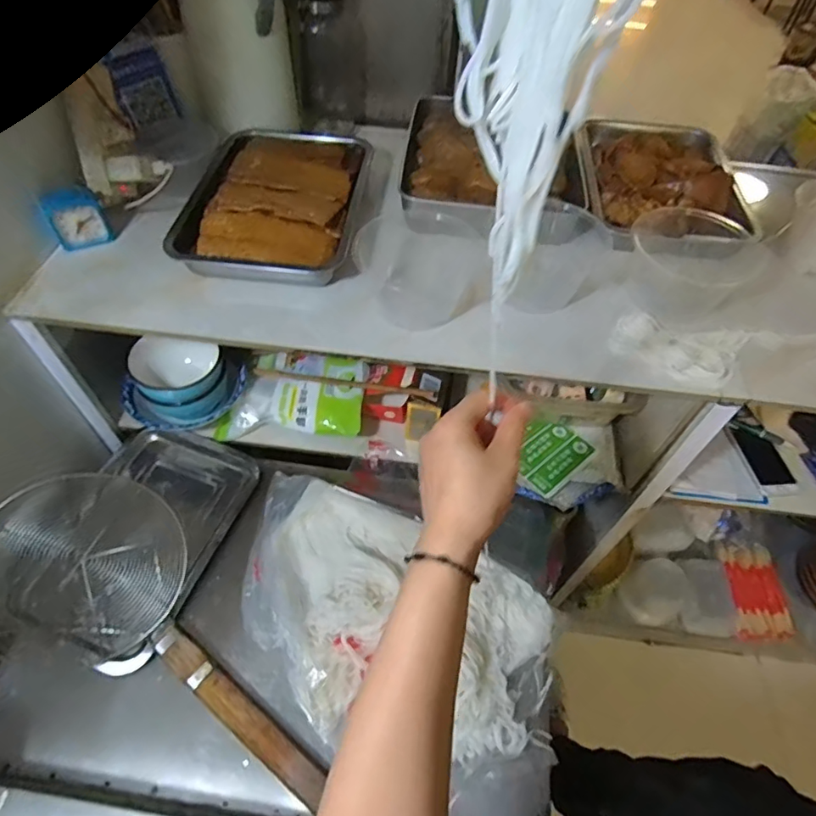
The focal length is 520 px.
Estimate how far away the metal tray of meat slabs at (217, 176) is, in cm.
67.7
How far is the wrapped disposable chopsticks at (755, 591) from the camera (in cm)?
121.7
